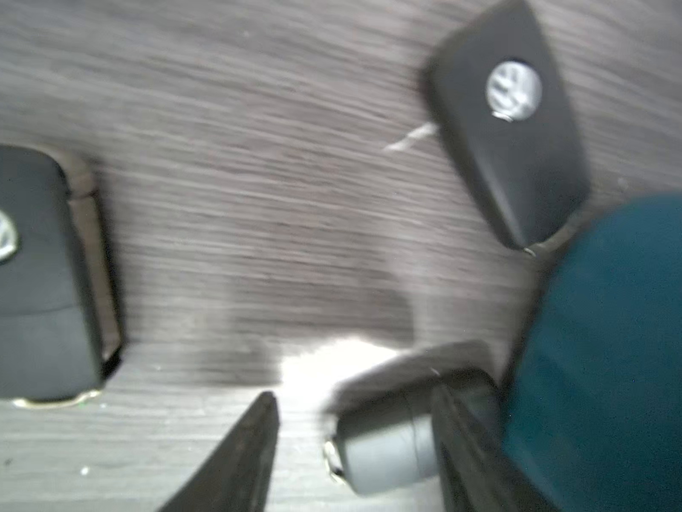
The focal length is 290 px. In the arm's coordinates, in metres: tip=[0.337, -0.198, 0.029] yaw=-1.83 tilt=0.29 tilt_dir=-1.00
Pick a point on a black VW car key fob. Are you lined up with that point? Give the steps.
Black VW car key fob: at (27, 329)
Spot straight below the gripper: (343, 379)
Gap right in the picture ≈ -0.081 m
Gap up in the picture ≈ 0.037 m
Picture right, in the arm's axes = (cos(yaw), sin(yaw)) = (cos(-1.83), sin(-1.83)) = (-0.256, -0.967)
Picture up, in the arm's axes = (-sin(yaw), cos(yaw)) = (0.967, -0.256)
Move = gap right · picture right + gap up · picture up = -0.081 · (-0.256, -0.967) + 0.037 · (0.967, -0.256) = (0.057, 0.069) m
Goal = tip + move = (0.337, -0.198) + (0.057, 0.069) = (0.394, -0.129) m
Length of the move = √(0.057² + 0.069²) = 0.089 m
Lined up (within 0.02 m)? 0.089 ≥ 0.02, so no
